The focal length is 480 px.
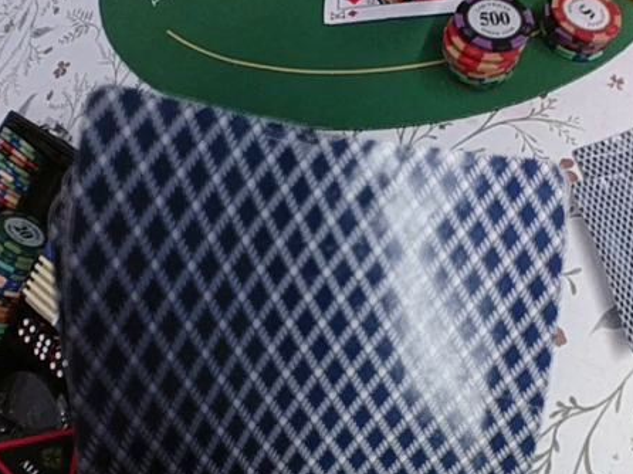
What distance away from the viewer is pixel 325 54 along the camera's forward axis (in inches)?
10.34

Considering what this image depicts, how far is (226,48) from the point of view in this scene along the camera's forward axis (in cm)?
28.2

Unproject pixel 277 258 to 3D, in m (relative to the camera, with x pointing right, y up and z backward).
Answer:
(-0.004, -0.002, -0.053)

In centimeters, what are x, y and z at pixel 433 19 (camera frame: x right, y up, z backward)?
(6.6, 12.5, -25.3)

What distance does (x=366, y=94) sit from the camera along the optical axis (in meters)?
0.248

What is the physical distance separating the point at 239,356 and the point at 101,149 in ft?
0.088

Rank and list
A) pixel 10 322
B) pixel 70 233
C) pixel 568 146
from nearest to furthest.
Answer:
pixel 70 233, pixel 568 146, pixel 10 322

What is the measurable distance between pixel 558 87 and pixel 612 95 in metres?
0.031

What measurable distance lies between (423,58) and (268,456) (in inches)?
9.34

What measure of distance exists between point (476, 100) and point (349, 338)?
0.211 metres

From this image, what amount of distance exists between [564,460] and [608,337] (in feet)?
0.191

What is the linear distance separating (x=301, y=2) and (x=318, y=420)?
0.924 feet

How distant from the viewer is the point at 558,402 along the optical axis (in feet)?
0.600

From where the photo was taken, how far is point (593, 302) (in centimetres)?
19.1

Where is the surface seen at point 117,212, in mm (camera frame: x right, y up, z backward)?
(-21, 3, -48)

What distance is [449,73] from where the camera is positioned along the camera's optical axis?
240 mm

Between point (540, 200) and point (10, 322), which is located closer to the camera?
point (540, 200)

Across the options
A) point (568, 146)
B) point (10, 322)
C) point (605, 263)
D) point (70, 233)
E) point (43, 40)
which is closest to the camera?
point (70, 233)

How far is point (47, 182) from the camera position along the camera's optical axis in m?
0.263

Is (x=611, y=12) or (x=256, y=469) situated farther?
(x=611, y=12)

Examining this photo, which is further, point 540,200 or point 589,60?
point 589,60

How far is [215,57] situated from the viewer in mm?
282

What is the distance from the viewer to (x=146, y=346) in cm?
5.0
